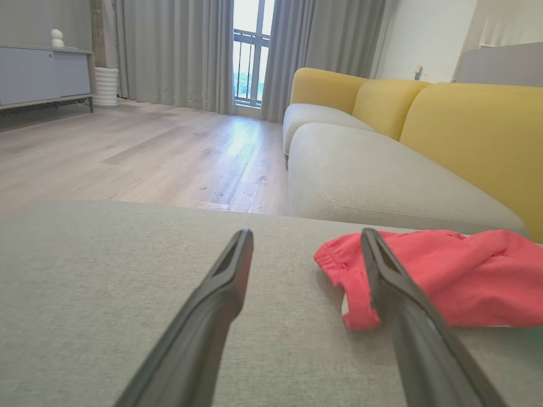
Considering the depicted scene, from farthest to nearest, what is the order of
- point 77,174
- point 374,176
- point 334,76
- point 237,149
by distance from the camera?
point 334,76, point 237,149, point 77,174, point 374,176

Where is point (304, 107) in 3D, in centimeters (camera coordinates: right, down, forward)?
(25.8, -75.0, 218.1)

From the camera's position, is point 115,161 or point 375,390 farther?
point 115,161

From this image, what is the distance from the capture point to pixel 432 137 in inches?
46.79

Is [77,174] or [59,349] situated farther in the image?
[77,174]

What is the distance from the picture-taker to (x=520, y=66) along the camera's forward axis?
1087 mm

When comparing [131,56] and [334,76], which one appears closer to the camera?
[334,76]

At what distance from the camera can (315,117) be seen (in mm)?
1746

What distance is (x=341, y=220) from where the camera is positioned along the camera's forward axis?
0.572 meters

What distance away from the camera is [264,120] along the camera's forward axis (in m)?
3.441

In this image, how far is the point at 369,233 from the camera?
0.099m

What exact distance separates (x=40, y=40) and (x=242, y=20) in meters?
1.950

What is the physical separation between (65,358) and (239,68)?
3754mm

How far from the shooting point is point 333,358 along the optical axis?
7.39 inches

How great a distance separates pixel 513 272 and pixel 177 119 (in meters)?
2.957

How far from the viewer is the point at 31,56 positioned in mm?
1863

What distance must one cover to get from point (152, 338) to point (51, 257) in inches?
6.06

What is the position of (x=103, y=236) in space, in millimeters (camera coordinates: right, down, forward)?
(-181, 36, 318)

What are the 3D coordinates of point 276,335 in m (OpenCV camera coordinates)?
(0.004, 0.099, 0.203)

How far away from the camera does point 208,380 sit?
6.4 cm

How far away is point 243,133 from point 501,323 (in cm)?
263.0

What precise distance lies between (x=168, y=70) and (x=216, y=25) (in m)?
0.758

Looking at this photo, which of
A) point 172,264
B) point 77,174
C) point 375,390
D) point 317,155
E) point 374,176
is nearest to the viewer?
point 375,390
